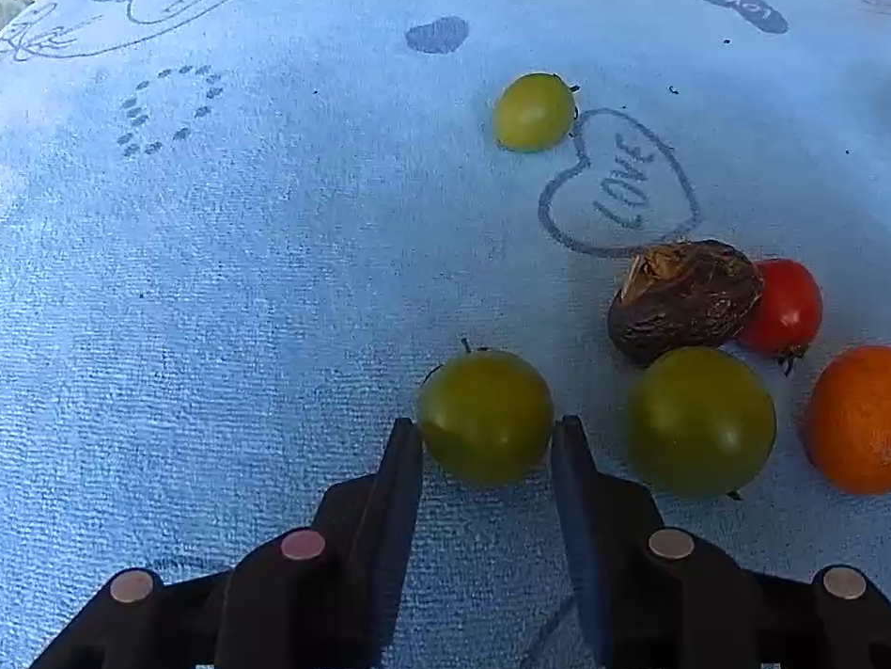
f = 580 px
Prompt: I'm wondering whether the smaller green tomato at pixel (536, 112) is less wide than 80 mm.
Response: Yes.

Prompt: I'd like the distance from the camera to the red tomato at pixel (782, 307). Tell me briefly.
Response: The red tomato at pixel (782, 307) lies at roughly 142 mm from the camera.

Prompt: Report the depth value at the dark wrinkled fruit. Tell me briefly.
Response: The distance from the camera to the dark wrinkled fruit is 133 mm.

Prompt: depth from camera for the blue towel
Tell me briefly.
Response: Looking through the camera, the blue towel is about 143 mm away.

Prompt: What's the distance to the smaller green tomato at pixel (536, 112) from the camera position? Tell me briefly.
Response: The camera sees the smaller green tomato at pixel (536, 112) at a depth of 194 mm.

